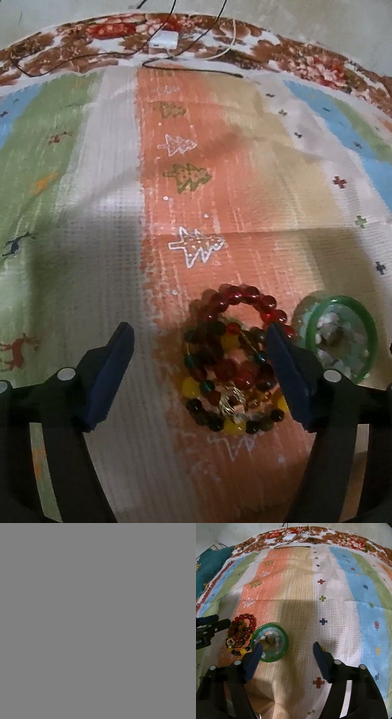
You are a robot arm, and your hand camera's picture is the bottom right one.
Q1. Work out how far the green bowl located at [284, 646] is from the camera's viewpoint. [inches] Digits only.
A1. 6.1

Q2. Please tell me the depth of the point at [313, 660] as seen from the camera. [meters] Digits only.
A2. 0.146

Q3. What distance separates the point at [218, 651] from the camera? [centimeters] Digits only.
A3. 16.8

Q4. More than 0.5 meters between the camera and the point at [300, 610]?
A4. no

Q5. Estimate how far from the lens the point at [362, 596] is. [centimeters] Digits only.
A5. 18.9

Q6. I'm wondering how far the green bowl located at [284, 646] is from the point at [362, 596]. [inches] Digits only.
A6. 9.0

